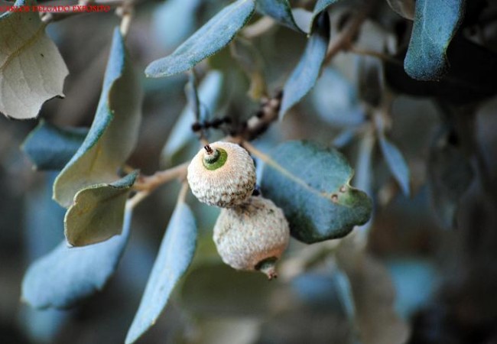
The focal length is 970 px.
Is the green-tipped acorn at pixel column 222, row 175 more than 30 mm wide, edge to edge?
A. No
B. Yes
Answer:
A
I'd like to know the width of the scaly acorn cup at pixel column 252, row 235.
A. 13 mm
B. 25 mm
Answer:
A
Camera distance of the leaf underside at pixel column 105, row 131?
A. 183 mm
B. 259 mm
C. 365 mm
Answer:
A
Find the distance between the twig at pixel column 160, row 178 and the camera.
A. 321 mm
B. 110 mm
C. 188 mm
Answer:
C
